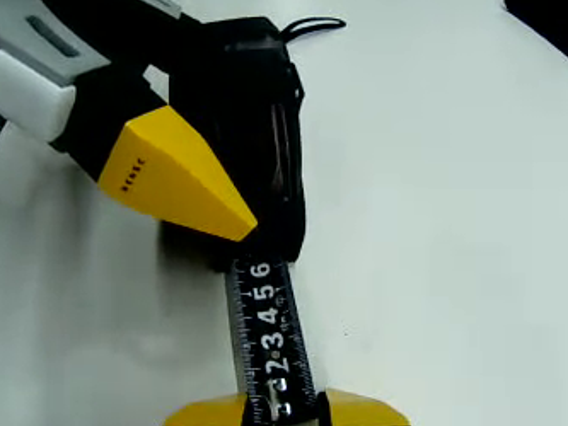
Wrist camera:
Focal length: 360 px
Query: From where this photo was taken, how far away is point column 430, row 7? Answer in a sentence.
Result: The depth is 33.2 cm.
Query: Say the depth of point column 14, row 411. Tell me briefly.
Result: Depth: 11.2 cm.
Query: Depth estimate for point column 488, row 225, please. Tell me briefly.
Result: Roughly 16.4 cm.
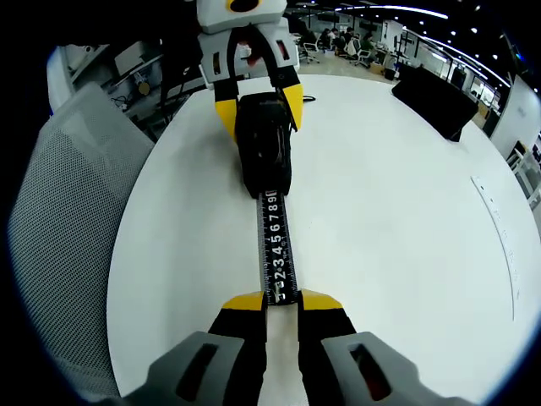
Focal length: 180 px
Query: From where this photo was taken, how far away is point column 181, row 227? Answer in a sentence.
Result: The depth is 16.5 cm.
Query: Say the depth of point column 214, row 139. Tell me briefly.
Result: Depth: 24.5 cm.
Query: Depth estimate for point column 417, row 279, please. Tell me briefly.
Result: Roughly 11.6 cm.
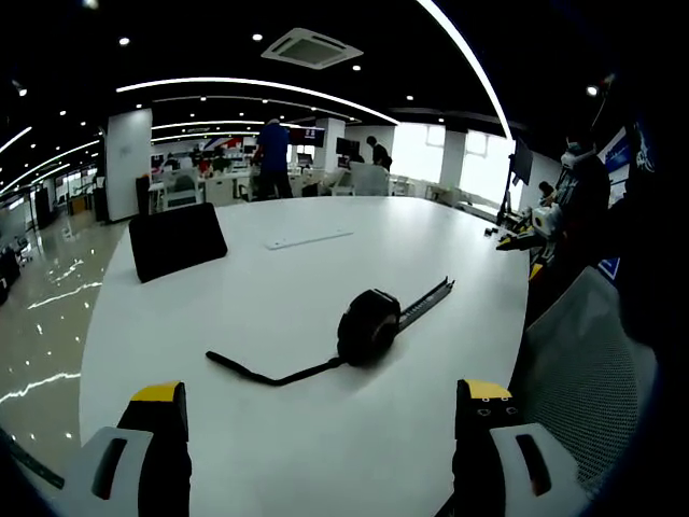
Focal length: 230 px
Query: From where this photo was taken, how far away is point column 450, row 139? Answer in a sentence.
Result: The depth is 444.2 cm.
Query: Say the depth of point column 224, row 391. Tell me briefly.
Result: Depth: 21.3 cm.
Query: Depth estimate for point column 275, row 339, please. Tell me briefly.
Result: Roughly 29.9 cm.
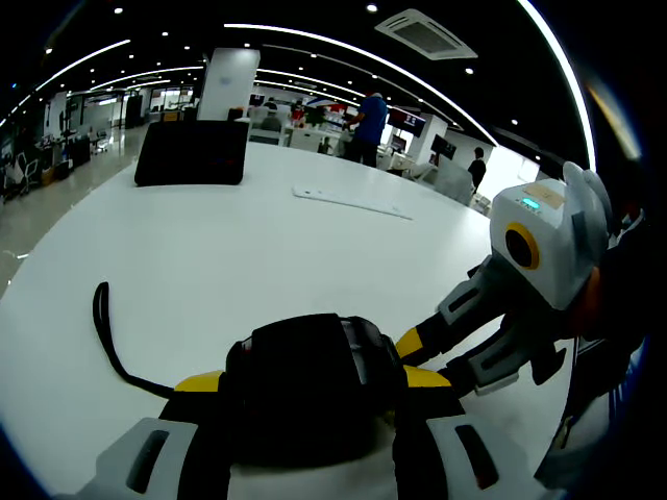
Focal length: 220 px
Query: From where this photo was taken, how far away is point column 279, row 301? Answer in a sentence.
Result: The depth is 19.5 cm.
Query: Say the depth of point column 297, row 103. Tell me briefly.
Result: Depth: 512.9 cm.
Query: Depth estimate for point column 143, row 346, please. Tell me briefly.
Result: Roughly 11.7 cm.
